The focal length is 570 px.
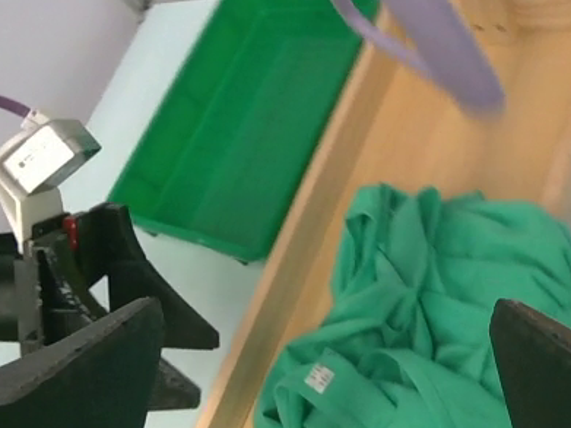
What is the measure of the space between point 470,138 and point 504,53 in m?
0.102

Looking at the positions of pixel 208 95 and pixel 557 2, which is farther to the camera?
pixel 208 95

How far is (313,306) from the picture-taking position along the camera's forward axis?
0.545 m

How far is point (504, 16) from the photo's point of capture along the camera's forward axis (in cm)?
53.9

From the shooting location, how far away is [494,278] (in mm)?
400

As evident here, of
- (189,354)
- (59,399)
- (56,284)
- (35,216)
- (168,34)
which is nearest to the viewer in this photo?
(59,399)

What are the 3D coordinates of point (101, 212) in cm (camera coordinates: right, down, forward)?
(-12.6, -0.1, 40.3)

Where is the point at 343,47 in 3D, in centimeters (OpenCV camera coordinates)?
(7.2, -20.2, 70.1)

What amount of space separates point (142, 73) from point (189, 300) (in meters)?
0.429

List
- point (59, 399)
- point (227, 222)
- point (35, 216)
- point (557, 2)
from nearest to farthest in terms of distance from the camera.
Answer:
point (59, 399) → point (35, 216) → point (557, 2) → point (227, 222)

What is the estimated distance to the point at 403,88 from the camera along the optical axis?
61.6 cm

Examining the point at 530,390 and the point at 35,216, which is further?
the point at 35,216

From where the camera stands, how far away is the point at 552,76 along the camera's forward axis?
1.730 feet

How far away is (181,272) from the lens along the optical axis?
2.167 feet

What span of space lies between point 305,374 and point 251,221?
248 millimetres

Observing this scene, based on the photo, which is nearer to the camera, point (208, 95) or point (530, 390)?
point (530, 390)

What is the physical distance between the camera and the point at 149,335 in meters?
0.142

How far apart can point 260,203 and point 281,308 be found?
15.0 cm

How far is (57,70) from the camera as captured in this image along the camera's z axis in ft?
3.138

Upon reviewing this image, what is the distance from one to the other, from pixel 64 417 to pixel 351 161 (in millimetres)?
514

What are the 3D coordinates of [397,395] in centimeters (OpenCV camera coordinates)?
(7.7, 12.4, 38.2)

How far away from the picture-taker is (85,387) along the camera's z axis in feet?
0.345

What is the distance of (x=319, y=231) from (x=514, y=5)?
0.944ft
